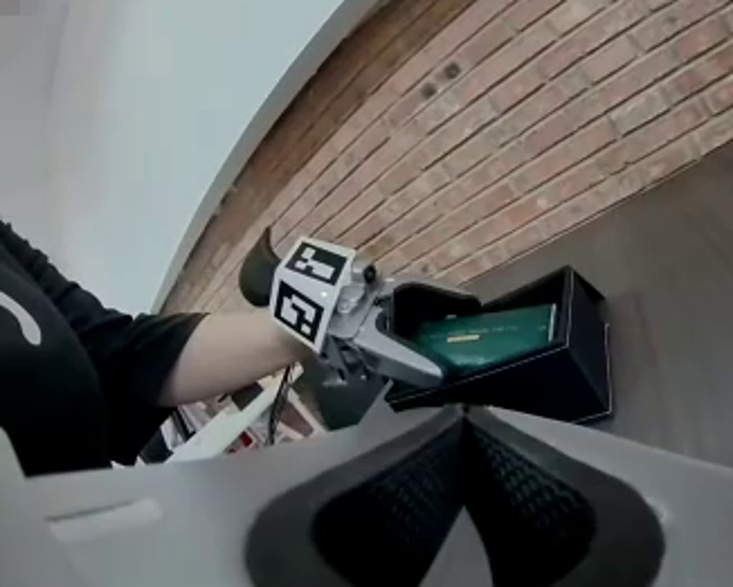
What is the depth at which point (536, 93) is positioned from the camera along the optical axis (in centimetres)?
53.3

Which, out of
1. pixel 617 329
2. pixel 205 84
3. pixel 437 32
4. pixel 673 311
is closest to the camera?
pixel 673 311

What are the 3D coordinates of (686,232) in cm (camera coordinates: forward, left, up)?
(30.5, -40.5, 6.9)

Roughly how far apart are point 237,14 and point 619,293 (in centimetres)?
101.0

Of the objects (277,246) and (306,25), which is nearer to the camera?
(306,25)

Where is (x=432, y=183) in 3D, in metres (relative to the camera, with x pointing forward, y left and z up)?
(0.757, -0.148, 0.257)

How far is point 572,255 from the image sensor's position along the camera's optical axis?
1.714 ft

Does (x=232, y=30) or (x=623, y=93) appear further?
(x=232, y=30)

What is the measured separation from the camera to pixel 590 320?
0.272 m

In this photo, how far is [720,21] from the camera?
26.2 centimetres

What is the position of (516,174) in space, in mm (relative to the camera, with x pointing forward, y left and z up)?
(636, -307, 252)

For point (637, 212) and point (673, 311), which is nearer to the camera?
point (673, 311)

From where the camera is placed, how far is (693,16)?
0.290 meters

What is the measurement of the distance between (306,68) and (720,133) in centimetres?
89.8

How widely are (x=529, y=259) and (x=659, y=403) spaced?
514 millimetres

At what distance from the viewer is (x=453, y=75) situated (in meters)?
0.610

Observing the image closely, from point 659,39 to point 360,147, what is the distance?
0.708 m

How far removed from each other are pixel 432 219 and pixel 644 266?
53.0 centimetres

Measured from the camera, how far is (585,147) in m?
0.527

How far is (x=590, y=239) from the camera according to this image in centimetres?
51.3

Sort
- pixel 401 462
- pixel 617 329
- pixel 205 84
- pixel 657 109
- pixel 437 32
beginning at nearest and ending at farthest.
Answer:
1. pixel 401 462
2. pixel 617 329
3. pixel 657 109
4. pixel 437 32
5. pixel 205 84

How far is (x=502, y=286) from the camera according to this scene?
649 millimetres

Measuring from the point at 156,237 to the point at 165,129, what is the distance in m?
0.533
